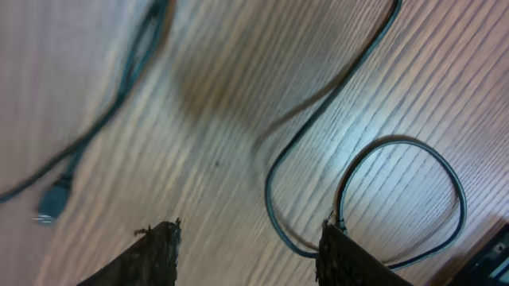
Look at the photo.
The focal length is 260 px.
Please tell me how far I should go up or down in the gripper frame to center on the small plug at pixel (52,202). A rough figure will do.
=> 5 cm down.
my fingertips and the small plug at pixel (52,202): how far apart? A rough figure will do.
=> 18 cm.
